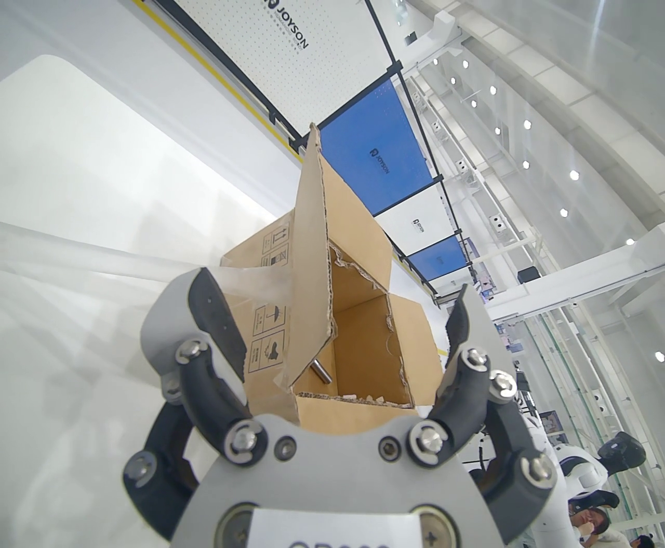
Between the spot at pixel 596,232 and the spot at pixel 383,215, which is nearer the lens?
the spot at pixel 383,215
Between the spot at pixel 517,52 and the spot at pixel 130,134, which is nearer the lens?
the spot at pixel 130,134
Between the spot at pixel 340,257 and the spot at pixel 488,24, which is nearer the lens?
the spot at pixel 340,257
